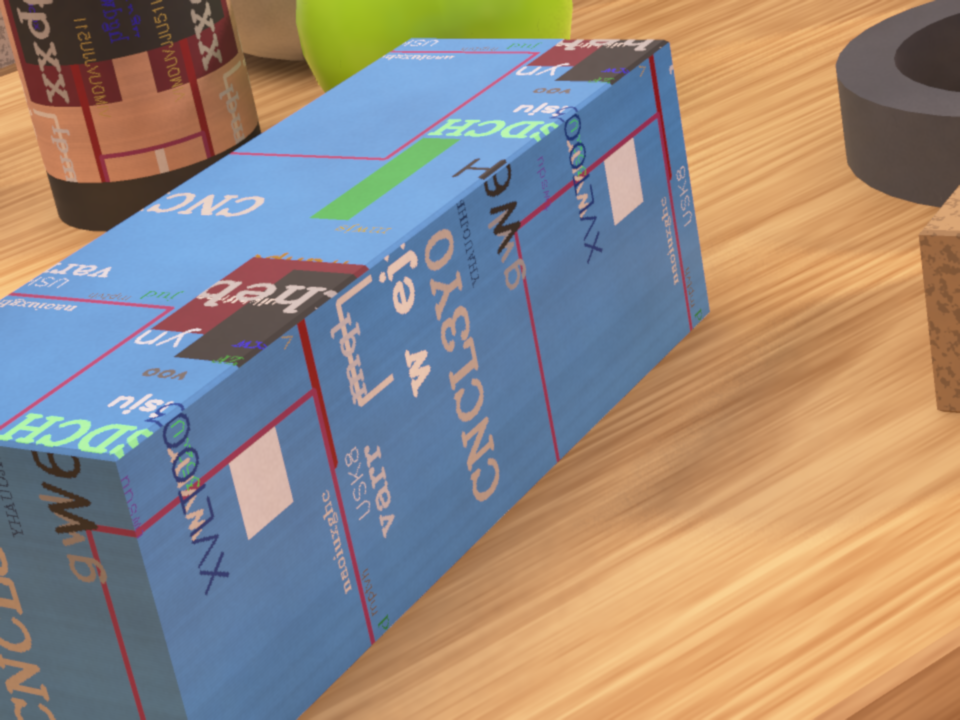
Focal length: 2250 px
Operator: Estimate the distance that separates the spot at 85,521 and the spot at 894,144. (in cm) Answer in JSON.
Robot: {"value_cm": 26.4}
Operator: Estimate the distance that separates the spot at 42,473 and the spot at 804,241. (in cm) Answer in JSON.
Robot: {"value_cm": 24.1}
Operator: Estimate the distance that separates the spot at 26,148 and the spot at 414,27. (in cm) Answer in JSON.
Robot: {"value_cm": 17.1}
Operator: the depth at the spot at 26,148, in cm? Answer in JSON.
Robot: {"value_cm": 72.0}
Operator: Pick the farther one: the spot at 201,165 or the spot at 42,473. Answer in JSON.
Robot: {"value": "spot at 201,165"}
